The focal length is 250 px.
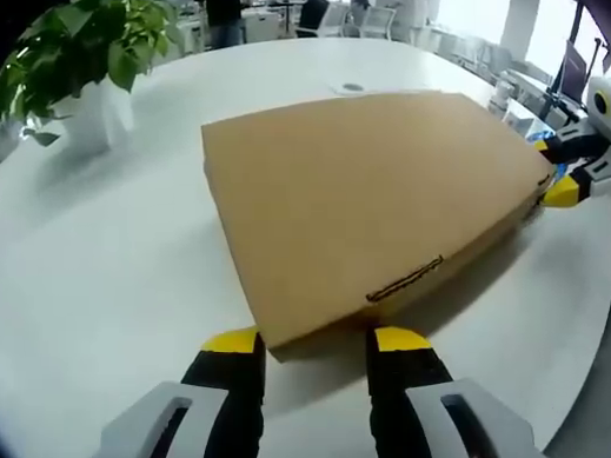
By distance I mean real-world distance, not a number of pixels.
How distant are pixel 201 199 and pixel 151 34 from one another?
1.056ft

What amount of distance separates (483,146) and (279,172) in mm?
159

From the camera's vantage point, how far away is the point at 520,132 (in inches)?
12.49

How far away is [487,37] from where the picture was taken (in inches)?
97.11

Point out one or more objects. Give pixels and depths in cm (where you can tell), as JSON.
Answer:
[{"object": "box", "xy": [373, 203], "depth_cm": 11.3}, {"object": "white table", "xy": [73, 279]}, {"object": "potted plant", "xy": [91, 38]}]

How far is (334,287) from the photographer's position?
89 mm

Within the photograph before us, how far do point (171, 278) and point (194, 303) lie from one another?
0.03 metres

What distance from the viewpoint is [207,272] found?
0.19 m

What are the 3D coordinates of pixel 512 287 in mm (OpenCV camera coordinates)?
(200, 60, 174)

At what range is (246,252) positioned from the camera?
9.8cm

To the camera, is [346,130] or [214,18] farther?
[214,18]

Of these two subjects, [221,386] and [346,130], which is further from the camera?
[346,130]

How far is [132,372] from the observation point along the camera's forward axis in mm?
133

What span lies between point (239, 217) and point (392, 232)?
0.07 meters

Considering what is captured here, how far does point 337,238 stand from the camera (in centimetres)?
10.1

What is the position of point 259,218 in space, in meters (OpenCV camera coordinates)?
(-0.020, -0.005, 0.107)

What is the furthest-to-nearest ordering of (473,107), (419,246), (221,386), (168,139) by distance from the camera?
(168,139)
(473,107)
(419,246)
(221,386)

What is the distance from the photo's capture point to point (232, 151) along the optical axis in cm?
13.5
